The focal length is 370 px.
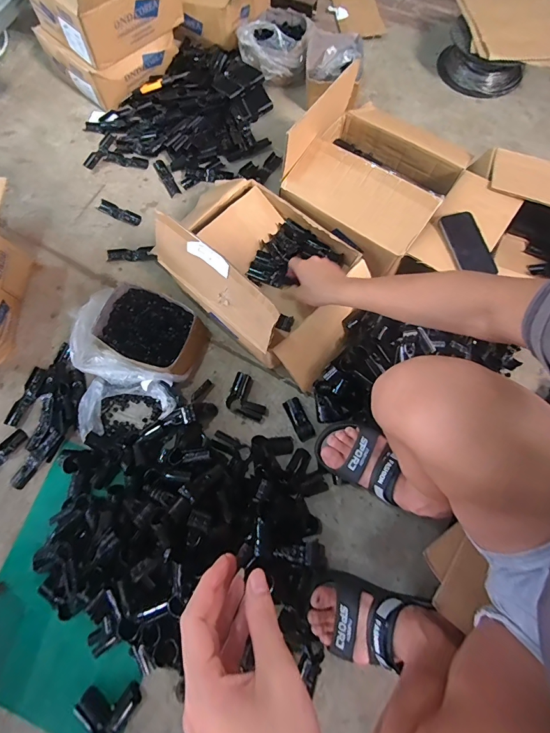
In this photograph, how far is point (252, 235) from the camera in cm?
77.1

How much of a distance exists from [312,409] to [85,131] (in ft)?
3.263

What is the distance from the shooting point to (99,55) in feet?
2.640

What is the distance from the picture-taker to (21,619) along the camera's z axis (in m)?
0.720

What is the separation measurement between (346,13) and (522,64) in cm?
55.9

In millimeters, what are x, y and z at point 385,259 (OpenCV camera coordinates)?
(229, -234, 757)

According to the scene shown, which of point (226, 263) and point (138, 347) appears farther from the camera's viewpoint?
point (138, 347)

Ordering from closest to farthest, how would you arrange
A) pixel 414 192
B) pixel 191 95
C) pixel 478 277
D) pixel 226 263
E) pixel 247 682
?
pixel 247 682, pixel 478 277, pixel 226 263, pixel 414 192, pixel 191 95

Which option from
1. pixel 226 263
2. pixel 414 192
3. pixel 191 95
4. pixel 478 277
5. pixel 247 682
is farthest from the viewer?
pixel 191 95

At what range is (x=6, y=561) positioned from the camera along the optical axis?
73.7 centimetres

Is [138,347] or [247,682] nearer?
[247,682]

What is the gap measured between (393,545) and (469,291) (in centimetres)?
47.8

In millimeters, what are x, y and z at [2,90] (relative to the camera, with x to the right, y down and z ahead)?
(-848, -862, 964)

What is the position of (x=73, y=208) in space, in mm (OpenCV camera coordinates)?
(-539, -426, 890)

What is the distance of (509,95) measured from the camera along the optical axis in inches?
39.02

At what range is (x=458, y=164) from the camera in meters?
0.775

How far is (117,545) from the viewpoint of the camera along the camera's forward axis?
2.018 feet

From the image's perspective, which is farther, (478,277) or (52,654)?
(52,654)

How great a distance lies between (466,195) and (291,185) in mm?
360

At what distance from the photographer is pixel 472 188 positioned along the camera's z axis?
2.430ft

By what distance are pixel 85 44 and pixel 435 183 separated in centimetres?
94.0

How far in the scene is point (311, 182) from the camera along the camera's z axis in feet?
2.439

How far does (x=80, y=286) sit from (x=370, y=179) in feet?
2.326
